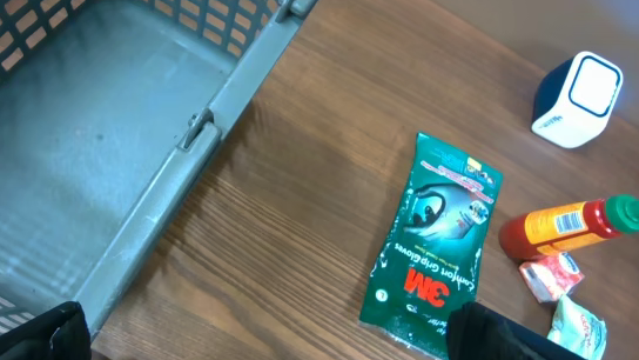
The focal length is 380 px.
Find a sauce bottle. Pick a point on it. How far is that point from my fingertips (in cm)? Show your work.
Where the fingertips would meet: pixel (270, 323), depth ≈ 9.5 cm
Sauce bottle: pixel (560, 228), depth ≈ 43.9 cm
Ahead = object depth − fingertip depth = 43.9 − 9.5 = 34.4 cm
Right of the fingertips ≈ 33.5 cm
Down from the fingertips ≈ 1.4 cm
Distance = √(ahead² + right² + down²) = √(34.4² + 33.5² + 1.4²) = 48.0 cm
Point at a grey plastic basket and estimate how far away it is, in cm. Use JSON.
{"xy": [80, 79], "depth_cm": 45.0}
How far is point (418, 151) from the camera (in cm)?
52.9
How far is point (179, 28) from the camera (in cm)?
49.5
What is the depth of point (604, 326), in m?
0.478
